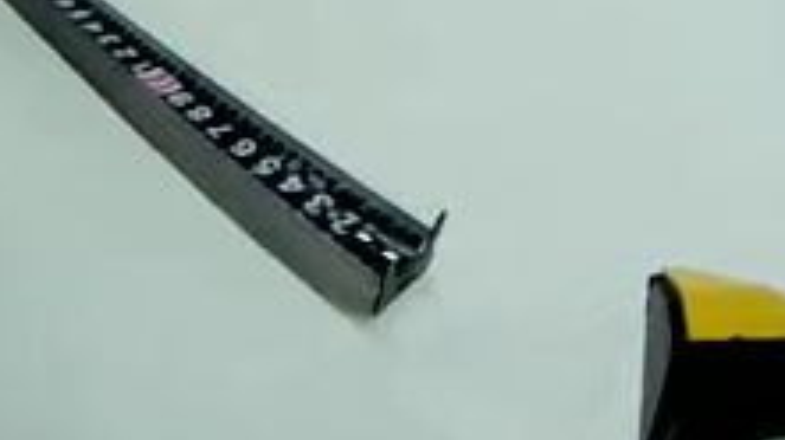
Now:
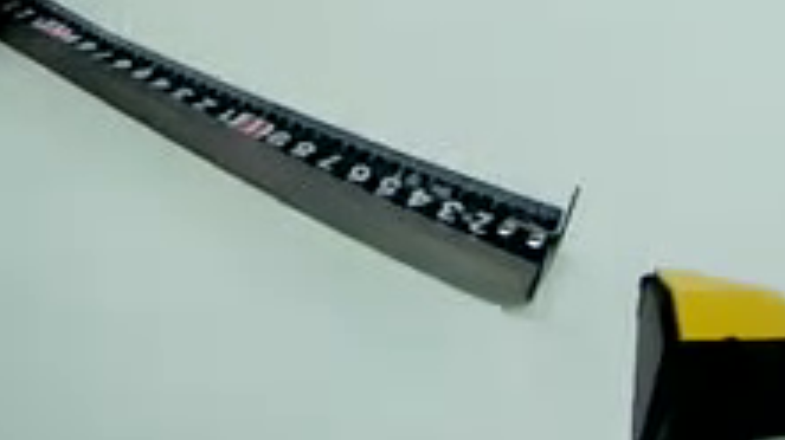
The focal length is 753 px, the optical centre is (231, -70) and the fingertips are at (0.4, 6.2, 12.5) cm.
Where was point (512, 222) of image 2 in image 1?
[373, 229]
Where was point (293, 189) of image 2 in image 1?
[183, 154]
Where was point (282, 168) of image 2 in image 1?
[177, 130]
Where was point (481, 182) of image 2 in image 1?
[359, 183]
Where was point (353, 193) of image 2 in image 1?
[233, 168]
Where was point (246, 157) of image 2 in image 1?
[148, 113]
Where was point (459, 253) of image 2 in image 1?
[317, 251]
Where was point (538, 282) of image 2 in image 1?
[384, 297]
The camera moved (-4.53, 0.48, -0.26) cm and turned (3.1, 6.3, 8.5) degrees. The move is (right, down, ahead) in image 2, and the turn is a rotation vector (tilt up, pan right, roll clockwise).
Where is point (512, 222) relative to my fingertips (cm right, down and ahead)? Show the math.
In image 1: (373, 229)
Lens distortion: too large to triangulate
Estimated depth ≈ 18.3 cm
Right of the camera ≈ 7.6 cm
Down from the camera ≈ 7.9 cm
Offset = (right, down, depth) - fingertips = (7.6, 7.9, 18.3) - (0.4, 6.2, 12.5) = (7.2, 1.7, 5.8) cm
Between the fingers? no
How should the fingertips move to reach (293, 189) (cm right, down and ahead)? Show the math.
In image 1: (183, 154)
Lens distortion: small
With the camera's turn undone = (183, 154) rotated by (-3.1, -6.3, -8.5) degrees = (136, 213)
Parallax in x = 136 - 293 = -157 px
Pixels from centre = 136 - 231 = -95 px
Depth = (focal length × move right - pixels from centre × move ahead) / parallax = (753 × (-4.53) - (-95) × (-0.26)) / (-157) = (-3411.09 - 24.7) / (-157) = -3435.79 / (-157) = 21.9 cm
Right of the camera ≈ 1.8 cm
Down from the camera ≈ 7.9 cm
Offset = (right, down, depth) - fingertips = (1.8, 7.9, 21.9) - (0.4, 6.2, 12.5) = (1.4, 1.7, 9.4) cm
Between the fingers? no
